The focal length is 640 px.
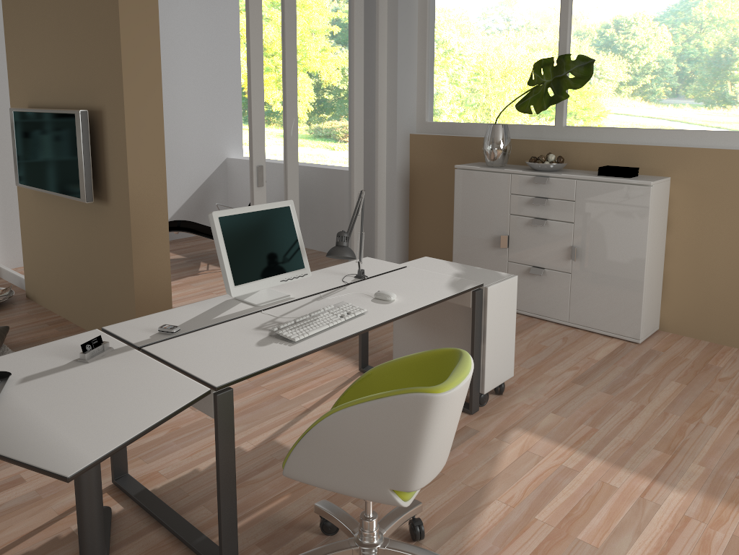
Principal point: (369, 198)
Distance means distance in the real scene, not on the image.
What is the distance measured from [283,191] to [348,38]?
139cm

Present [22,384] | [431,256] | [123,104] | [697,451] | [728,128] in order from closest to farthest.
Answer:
[22,384] < [697,451] < [123,104] < [728,128] < [431,256]

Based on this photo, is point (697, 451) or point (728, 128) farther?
point (728, 128)

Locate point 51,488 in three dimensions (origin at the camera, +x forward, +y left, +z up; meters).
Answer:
(2.66, 1.33, -1.21)

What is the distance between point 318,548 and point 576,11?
4.08m

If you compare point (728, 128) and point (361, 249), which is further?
point (728, 128)

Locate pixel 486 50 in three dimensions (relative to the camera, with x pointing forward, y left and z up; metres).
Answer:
(5.32, -0.98, 1.24)

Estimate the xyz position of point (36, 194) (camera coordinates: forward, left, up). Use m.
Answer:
(4.82, 2.53, 0.04)

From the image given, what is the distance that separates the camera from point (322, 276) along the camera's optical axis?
3333 millimetres

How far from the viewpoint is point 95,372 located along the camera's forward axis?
2.15 m

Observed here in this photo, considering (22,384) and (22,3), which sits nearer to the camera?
(22,384)

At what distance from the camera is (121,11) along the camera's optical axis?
12.1ft

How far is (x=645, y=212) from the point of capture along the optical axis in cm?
412

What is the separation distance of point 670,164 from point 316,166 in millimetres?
2602

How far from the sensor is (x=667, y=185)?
14.2 feet

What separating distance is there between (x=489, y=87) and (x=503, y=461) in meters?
3.28

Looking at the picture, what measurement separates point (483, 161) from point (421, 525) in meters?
3.44

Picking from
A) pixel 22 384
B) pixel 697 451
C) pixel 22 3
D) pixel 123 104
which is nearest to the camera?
pixel 22 384

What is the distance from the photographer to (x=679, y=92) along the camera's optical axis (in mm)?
4351

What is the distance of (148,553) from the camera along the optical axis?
2.28 m

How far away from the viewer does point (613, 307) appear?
171 inches

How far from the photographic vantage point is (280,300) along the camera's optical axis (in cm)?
293

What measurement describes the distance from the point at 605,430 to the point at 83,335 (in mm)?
2459
